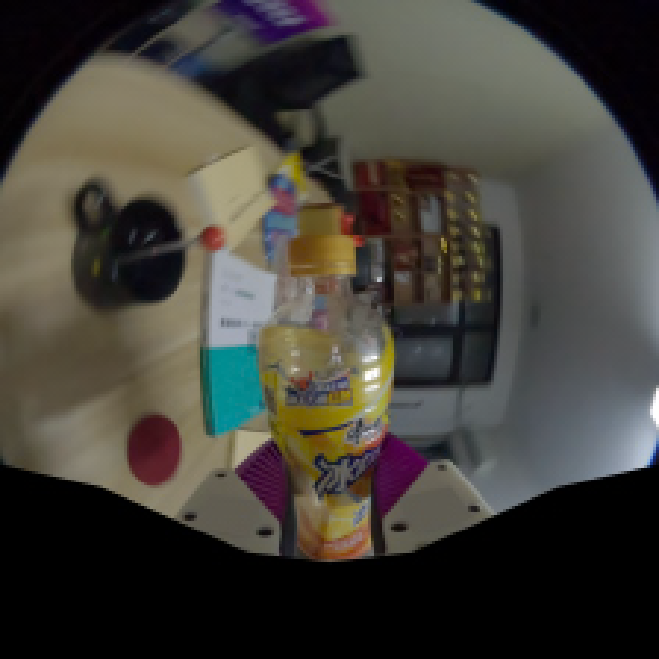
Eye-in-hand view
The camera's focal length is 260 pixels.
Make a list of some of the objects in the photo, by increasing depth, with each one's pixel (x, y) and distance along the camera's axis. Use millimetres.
- red round coaster: [154, 442], 215 mm
- blue and yellow package: [289, 180], 544 mm
- beige cardboard box: [322, 219], 643 mm

